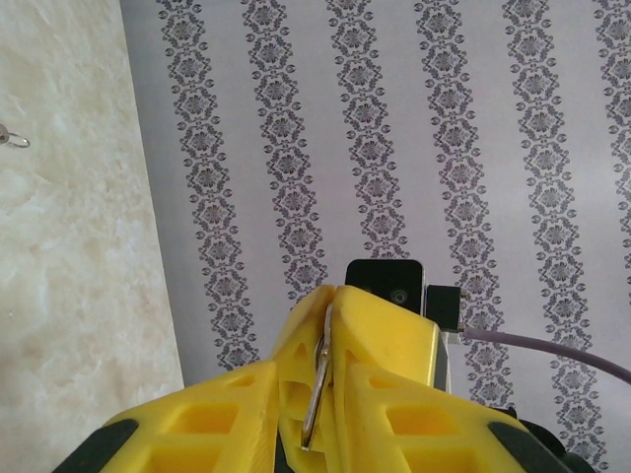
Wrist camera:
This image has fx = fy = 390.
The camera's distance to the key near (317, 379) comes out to 10cm.
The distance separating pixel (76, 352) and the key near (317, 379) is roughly 34cm.
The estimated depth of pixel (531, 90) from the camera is 60cm.
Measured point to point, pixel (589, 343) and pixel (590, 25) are 50cm apart.
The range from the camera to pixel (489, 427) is 6cm.
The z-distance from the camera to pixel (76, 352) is 35cm.
